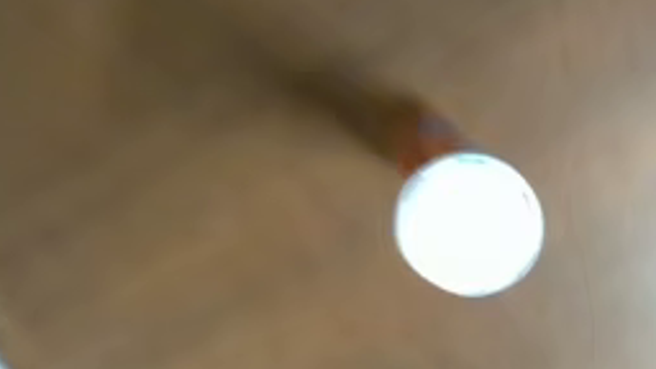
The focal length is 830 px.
- 60 mm wide hole, the white cap pass or not
- Yes.
